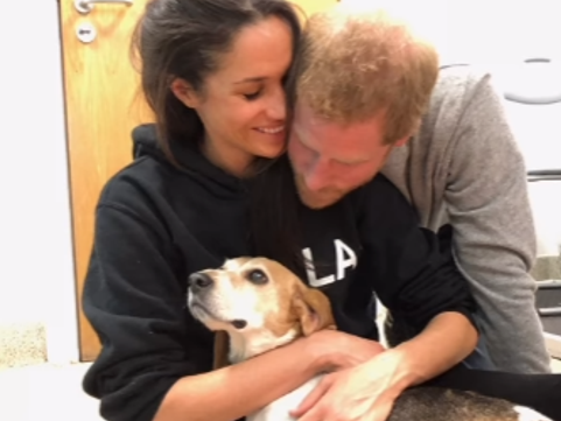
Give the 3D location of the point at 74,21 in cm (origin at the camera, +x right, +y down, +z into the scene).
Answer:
(-69, -64, 273)

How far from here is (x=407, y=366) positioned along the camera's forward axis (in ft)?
3.94

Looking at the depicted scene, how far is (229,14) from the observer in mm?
1087

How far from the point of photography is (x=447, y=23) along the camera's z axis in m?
2.92

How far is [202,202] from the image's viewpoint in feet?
3.97

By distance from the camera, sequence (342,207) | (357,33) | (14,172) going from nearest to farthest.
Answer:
(357,33) → (342,207) → (14,172)

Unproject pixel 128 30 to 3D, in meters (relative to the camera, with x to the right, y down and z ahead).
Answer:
(-0.52, -0.62, 2.78)

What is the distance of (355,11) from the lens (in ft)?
3.49

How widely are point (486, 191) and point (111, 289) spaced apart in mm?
612

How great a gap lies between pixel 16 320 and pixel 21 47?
919mm

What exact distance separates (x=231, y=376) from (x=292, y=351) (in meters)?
0.10

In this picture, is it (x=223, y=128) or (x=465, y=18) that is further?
(x=465, y=18)

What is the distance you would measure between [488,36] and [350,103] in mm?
2228

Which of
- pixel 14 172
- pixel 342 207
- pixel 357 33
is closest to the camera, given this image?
pixel 357 33

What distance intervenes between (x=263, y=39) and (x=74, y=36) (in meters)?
1.82

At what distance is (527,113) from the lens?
10.7ft

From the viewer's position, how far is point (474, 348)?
129 cm

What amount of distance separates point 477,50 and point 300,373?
2.21 m

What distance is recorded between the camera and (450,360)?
4.07 feet

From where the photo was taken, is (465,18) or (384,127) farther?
(465,18)

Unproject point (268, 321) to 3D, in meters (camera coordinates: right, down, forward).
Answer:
(-0.02, 0.17, 1.26)

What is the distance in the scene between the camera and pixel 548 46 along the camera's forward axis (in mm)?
3125
